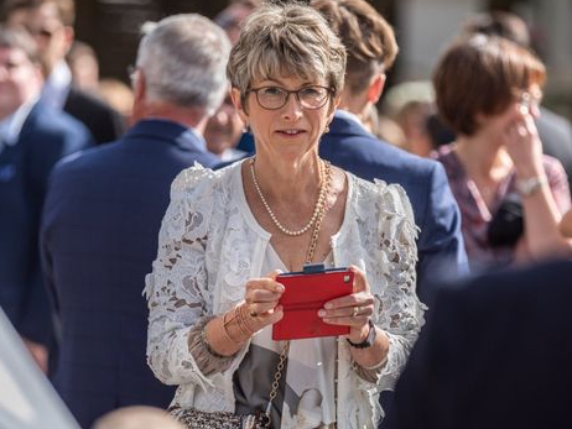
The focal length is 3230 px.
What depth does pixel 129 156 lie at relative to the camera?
32.2 feet

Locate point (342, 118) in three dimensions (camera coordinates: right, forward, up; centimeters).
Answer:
(16, 924, 28)

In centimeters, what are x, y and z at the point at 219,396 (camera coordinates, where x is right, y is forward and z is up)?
(-16, 802, -45)

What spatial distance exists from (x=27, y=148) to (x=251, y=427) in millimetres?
5564

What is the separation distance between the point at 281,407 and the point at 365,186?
2.47 ft

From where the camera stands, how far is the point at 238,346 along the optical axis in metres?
7.85

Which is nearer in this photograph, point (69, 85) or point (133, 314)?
point (133, 314)

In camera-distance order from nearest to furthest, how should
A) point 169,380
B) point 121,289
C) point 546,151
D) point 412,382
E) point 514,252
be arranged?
point 412,382
point 169,380
point 121,289
point 514,252
point 546,151

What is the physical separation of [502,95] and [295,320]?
12.9ft

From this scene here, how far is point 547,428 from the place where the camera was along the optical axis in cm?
424

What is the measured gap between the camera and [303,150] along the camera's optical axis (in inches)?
325

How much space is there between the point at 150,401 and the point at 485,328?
512cm

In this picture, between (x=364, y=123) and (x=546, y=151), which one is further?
(x=546, y=151)

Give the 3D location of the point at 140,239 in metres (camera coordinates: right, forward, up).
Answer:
(-0.43, 9.52, -0.07)

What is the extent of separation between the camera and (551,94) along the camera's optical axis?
42506 millimetres

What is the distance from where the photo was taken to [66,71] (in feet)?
52.9

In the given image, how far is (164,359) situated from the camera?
8015 millimetres

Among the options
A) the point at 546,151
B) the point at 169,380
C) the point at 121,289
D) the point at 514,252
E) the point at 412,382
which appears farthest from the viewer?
the point at 546,151

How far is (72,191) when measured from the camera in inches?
388

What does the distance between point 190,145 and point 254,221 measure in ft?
5.60

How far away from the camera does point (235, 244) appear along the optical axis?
26.7 ft

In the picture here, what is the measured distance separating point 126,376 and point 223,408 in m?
1.45
